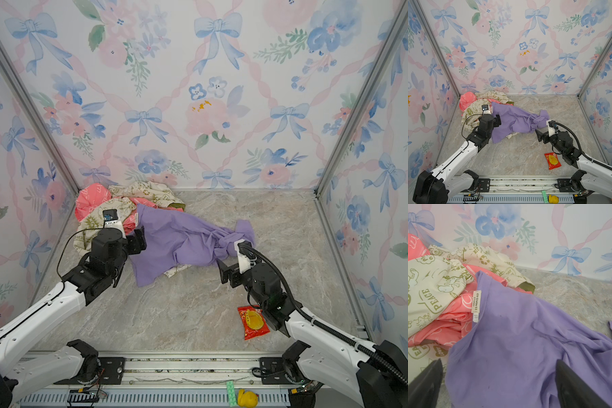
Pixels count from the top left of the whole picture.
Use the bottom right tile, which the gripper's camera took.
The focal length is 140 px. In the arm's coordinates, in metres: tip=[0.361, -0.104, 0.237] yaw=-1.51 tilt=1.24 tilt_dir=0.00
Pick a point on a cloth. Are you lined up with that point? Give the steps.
Cloth: at (517, 342)
Spot straight below the gripper: (479, 402)
Gap right in the picture: about 0.062 m
Gap up in the picture: about 0.078 m
Picture right, in the arm's axes = (cos(yaw), sin(yaw)) = (cos(-1.51), sin(-1.51)) = (0.061, -0.998)
Picture up, in the arm's axes = (-sin(yaw), cos(yaw)) = (0.998, 0.061)
Move = gap right * picture right + gap up * picture up = 0.062 * (0.061, -0.998) + 0.078 * (0.998, 0.061) = (0.082, -0.057) m
New position = tip + move = (0.361, -0.104) + (0.082, -0.057) = (0.443, -0.161) m
Distance to move = sqrt(0.082^2 + (-0.057)^2) = 0.100 m
Lined up (within 0.02 m)? 0.100 >= 0.02, so no
